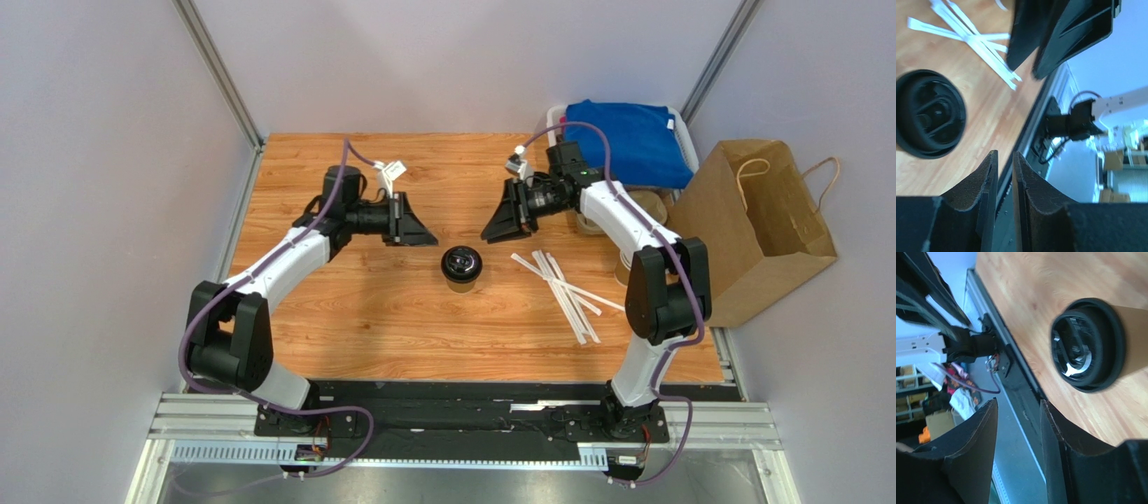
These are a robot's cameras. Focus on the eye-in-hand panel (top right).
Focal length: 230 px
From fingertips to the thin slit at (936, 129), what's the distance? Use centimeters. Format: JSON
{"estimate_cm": 9.3}

